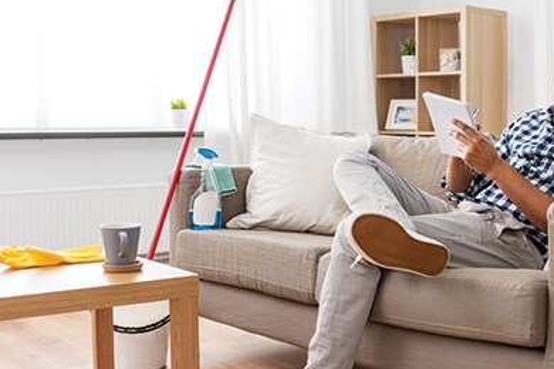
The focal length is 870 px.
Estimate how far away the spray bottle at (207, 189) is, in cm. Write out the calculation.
Opposite edges: (205, 147), (205, 229)
Actual span ≈ 26.3 cm
Span in pixels = 229 − 147 = 82 px
Depth = focal length × actual span ÷ span in pixels = 870 × 26.3 ÷ 82 = 279.0 cm
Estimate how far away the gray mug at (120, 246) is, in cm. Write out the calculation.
Opposite edges: (120, 223), (120, 265)
Actual span ≈ 9.1 cm
Span in pixels = 265 − 223 = 42 px
Depth = focal length × actual span ÷ span in pixels = 870 × 9.1 ÷ 42 = 188.5 cm
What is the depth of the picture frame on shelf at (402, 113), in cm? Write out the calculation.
Opposite edges: (386, 115), (416, 115)
Actual span ≈ 16.5 cm
Span in pixels = 416 − 386 = 30 px
Depth = focal length × actual span ÷ span in pixels = 870 × 16.5 ÷ 30 = 478.5 cm
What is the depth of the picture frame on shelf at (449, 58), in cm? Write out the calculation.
Opposite edges: (449, 47), (449, 72)
Actual span ≈ 12.6 cm
Span in pixels = 72 − 47 = 25 px
Depth = focal length × actual span ÷ span in pixels = 870 × 12.6 ÷ 25 = 438.5 cm
